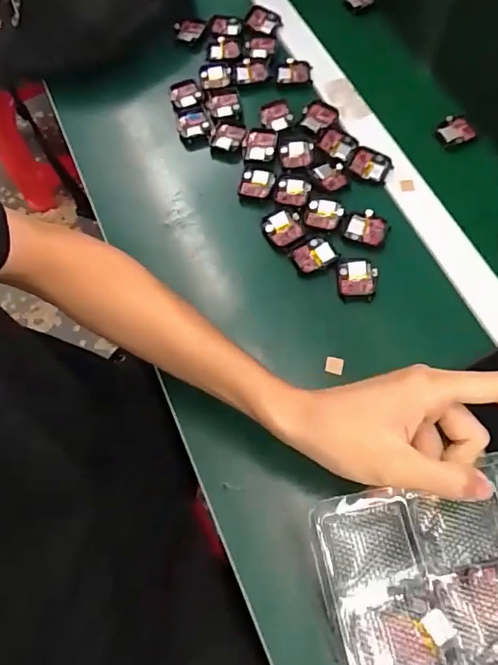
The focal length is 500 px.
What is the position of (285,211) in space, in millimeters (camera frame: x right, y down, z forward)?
(39, -128, 526)

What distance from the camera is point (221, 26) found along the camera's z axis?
2.124 ft

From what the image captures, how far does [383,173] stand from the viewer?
0.54m

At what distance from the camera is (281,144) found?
56.2cm

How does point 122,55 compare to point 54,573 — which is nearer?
point 54,573

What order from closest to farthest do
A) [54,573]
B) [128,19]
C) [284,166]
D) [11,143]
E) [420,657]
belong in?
[420,657] < [54,573] < [284,166] < [128,19] < [11,143]

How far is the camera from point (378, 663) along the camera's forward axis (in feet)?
0.94

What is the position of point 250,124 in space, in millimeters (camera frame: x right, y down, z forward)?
(1, -243, 579)

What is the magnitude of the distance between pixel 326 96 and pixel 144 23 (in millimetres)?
253

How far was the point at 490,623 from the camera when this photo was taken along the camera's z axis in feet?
0.95

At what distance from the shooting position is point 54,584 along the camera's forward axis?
1.287 feet

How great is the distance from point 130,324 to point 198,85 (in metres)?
0.37

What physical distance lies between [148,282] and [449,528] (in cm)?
28.0

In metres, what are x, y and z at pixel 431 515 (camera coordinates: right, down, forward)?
(0.116, 0.116, 0.314)

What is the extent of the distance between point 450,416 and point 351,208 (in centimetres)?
27.3

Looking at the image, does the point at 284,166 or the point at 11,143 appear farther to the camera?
the point at 11,143

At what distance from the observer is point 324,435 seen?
326mm

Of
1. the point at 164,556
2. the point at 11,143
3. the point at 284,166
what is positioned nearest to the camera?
the point at 164,556

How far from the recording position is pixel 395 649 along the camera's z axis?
29.2 centimetres

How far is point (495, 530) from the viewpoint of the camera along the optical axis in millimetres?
308

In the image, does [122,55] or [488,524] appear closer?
[488,524]

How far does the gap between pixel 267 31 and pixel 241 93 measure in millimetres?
119

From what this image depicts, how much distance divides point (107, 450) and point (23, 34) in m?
0.56
